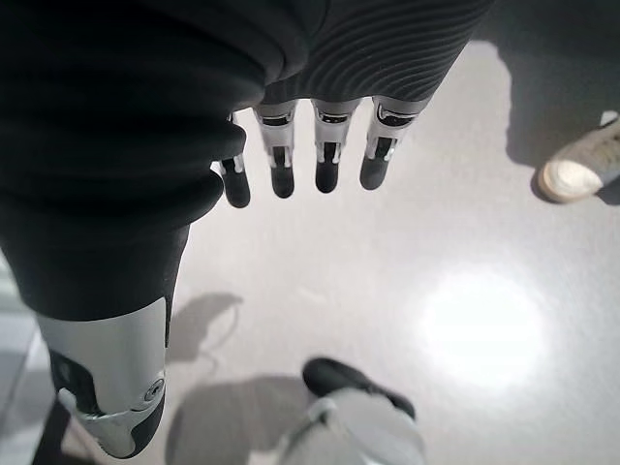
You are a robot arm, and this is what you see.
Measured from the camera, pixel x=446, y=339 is 22.1 inches away.
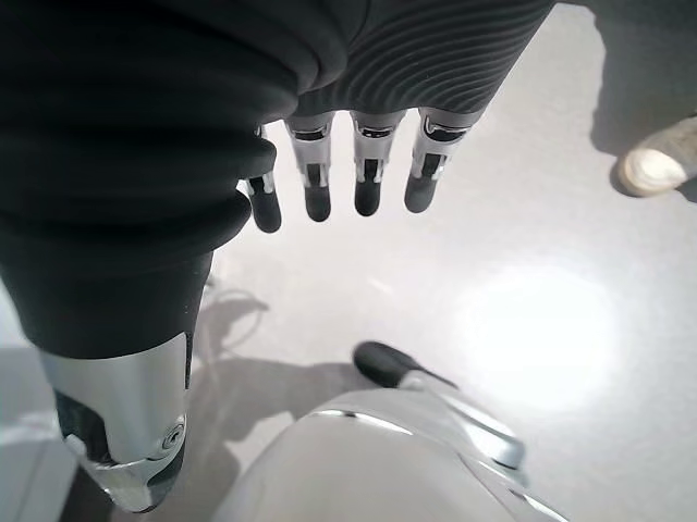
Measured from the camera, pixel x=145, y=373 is 2.6 inches away.
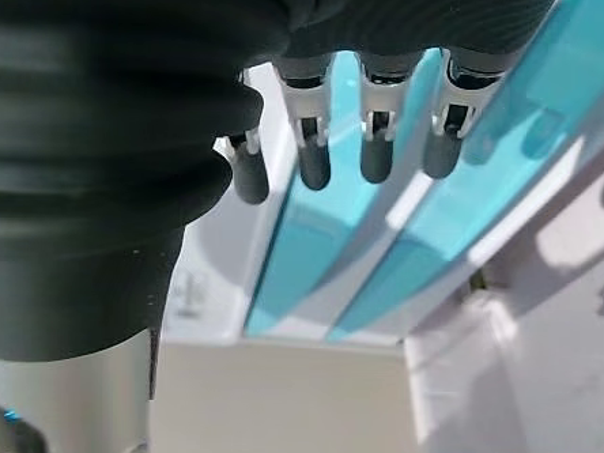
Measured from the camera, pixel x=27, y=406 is 2.7 inches away.
